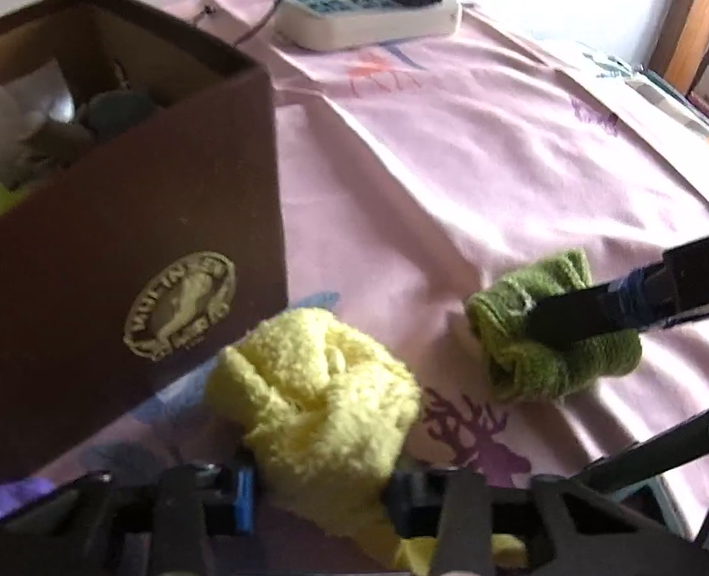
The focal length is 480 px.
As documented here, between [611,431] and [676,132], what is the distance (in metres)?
0.528

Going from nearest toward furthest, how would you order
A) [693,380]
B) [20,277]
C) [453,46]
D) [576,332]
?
1. [20,277]
2. [576,332]
3. [693,380]
4. [453,46]

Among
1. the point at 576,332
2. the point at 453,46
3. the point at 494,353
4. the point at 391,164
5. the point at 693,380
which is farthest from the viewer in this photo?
the point at 453,46

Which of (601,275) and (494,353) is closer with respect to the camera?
(494,353)

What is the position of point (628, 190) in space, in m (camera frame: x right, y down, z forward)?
(0.188, -0.070, 0.286)

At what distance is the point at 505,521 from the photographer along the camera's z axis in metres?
0.086

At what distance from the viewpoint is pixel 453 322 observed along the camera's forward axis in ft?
0.667

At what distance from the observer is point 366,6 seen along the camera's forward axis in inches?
14.64

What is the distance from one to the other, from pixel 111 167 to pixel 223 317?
8.4cm

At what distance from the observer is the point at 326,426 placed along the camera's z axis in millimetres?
105

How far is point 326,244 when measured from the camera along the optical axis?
0.228 metres

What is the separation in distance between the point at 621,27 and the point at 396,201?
1.115 meters

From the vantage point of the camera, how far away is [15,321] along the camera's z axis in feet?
0.309

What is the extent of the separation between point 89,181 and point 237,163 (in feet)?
0.148

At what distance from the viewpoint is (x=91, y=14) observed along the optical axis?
0.701 feet

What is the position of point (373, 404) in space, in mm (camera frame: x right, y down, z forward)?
(5, 28, 113)

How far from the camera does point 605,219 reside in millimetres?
261

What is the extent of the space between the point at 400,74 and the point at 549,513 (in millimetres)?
336

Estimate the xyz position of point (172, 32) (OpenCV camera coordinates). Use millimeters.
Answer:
(-67, -99, 154)

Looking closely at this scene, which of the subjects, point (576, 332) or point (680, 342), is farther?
point (680, 342)

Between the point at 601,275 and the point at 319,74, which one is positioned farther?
the point at 319,74

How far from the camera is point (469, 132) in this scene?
30.6 cm
